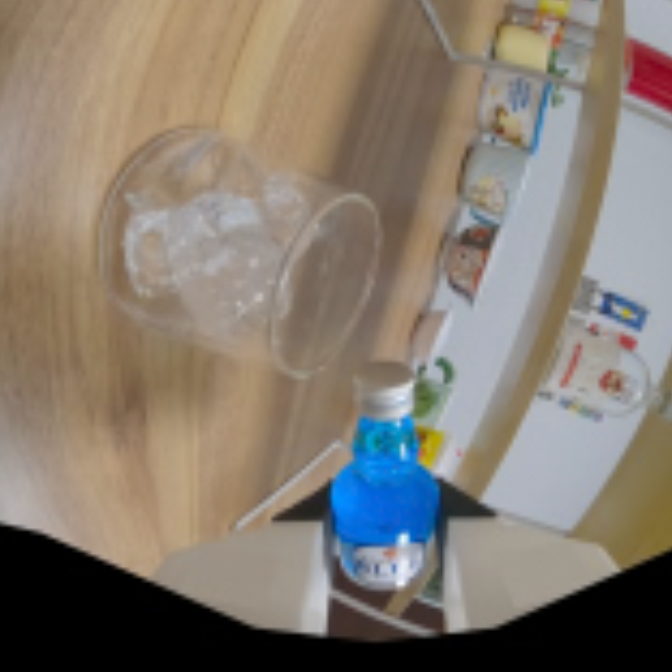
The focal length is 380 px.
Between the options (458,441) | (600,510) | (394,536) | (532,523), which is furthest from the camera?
(458,441)

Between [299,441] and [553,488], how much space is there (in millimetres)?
2195

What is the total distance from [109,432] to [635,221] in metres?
2.16

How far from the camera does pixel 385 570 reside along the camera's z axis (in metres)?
0.11

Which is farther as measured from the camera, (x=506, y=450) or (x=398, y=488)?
(x=506, y=450)

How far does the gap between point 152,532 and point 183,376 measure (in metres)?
0.11

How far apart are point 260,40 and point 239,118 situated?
1.55 inches

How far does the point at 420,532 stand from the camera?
0.343 ft

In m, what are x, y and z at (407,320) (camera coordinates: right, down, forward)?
(0.106, -0.022, 0.560)

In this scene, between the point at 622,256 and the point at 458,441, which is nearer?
the point at 622,256

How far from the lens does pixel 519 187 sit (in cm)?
46.3

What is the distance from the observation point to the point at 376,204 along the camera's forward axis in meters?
0.31

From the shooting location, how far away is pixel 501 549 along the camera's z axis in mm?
77

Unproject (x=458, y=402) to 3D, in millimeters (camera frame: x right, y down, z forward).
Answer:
(696, 396, 2066)

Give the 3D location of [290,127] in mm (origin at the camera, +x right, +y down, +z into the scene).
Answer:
(-26, -109, 176)

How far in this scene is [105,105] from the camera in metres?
0.09

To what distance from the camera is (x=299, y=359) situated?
0.426ft

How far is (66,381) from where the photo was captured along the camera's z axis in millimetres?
120

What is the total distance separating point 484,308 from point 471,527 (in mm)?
1970

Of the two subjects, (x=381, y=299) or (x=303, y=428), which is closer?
(x=303, y=428)

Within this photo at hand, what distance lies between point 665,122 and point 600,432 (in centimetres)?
204.3

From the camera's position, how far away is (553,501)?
1.89m

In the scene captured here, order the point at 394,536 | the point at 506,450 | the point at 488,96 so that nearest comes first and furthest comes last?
1. the point at 394,536
2. the point at 506,450
3. the point at 488,96
